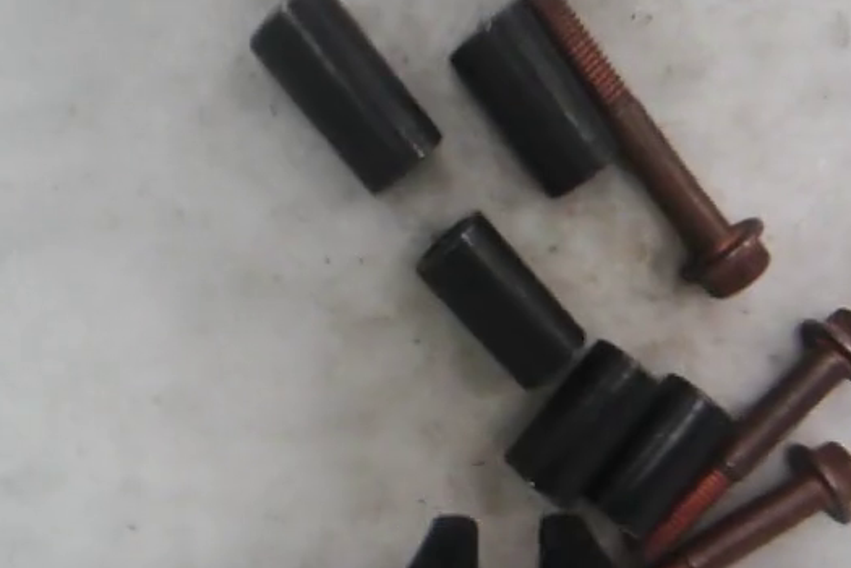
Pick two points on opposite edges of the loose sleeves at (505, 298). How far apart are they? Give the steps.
Physical size ≈ 1.6 cm
Edge pixels: (470, 330), (533, 275)
Size in the image = sqrt((533 - 470)^2 + (330 - 275)^2) = 84 px
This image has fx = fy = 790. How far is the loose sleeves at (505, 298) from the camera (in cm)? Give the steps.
Depth = focal length * physical size / size in the image = 790 * 1.6 / 84 = 15.0 cm
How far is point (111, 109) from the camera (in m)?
0.142
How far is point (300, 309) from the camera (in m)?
0.157
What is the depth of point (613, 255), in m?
0.172
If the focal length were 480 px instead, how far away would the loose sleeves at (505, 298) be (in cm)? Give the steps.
Depth = focal length * physical size / size in the image = 480 * 1.6 / 84 = 9.1 cm
